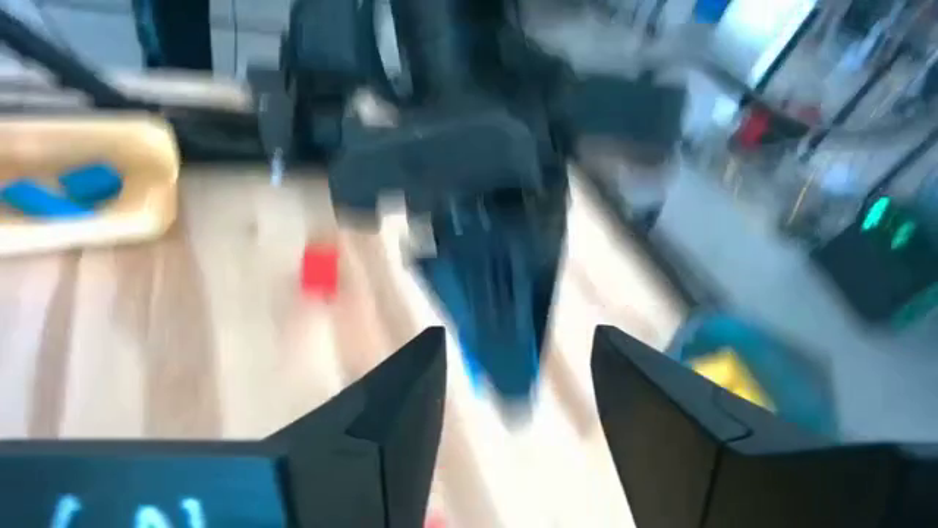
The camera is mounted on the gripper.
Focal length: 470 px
the red block located at (320, 254) overall length (meters) ... 0.048
grip width for the red block located at (320, 254) (meters) ... 0.032
